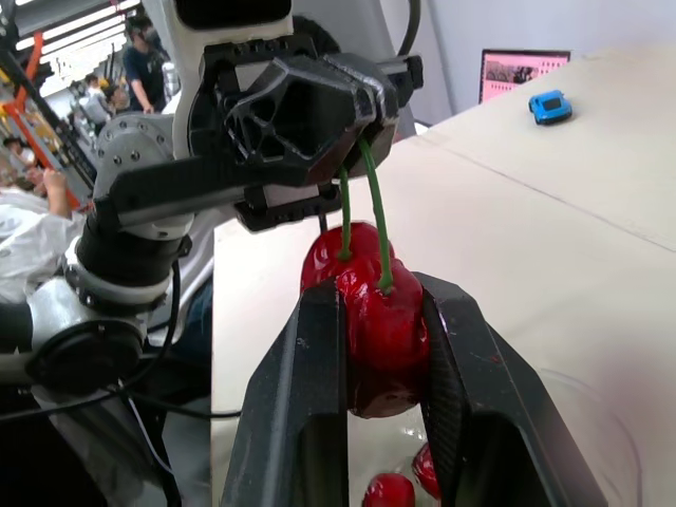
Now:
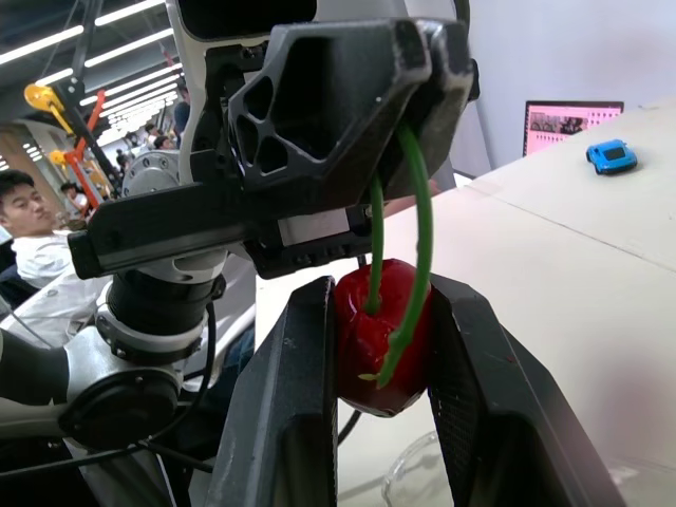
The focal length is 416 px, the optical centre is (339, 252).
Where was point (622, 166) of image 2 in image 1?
[558, 116]
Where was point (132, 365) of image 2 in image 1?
[97, 315]
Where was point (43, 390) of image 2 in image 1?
[10, 340]
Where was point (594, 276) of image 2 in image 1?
[522, 220]
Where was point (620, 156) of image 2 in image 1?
[557, 107]
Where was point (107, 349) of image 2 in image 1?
[71, 300]
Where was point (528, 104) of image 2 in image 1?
[484, 52]
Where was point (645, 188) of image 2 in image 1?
[577, 138]
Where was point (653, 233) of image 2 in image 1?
[576, 180]
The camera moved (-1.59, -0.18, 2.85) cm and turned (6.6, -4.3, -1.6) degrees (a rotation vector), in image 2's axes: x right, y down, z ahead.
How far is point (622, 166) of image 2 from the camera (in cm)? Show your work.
In image 1: (558, 116)
Lens distortion: small
Without the rotation = (558, 116) rotated by (-6.6, 4.3, 1.6) degrees = (595, 169)
Disparity in x = 595 - 622 = -27 px
Pixels from centre = 595 - 339 = 256 px
Depth = (focal length * move right - pixels from centre * move ahead) / disparity = (416 * (-1.59) - 256 * 2.85) / (-27) = (-661.44 - 729.6) / (-27) = -1391.04 / (-27) = 51.5 cm
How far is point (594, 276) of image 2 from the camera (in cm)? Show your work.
In image 1: (522, 220)
Lens distortion: small
Without the rotation = (522, 220) rotated by (-6.6, 4.3, 1.6) degrees = (560, 273)
Disparity in x = 560 - 594 = -34 px
Pixels from centre = 560 - 339 = 221 px
Depth = (focal length * move right - pixels from centre * move ahead) / disparity = (416 * (-1.59) - 221 * 2.85) / (-34) = (-661.44 - 629.85) / (-34) = -1291.29 / (-34) = 38.0 cm
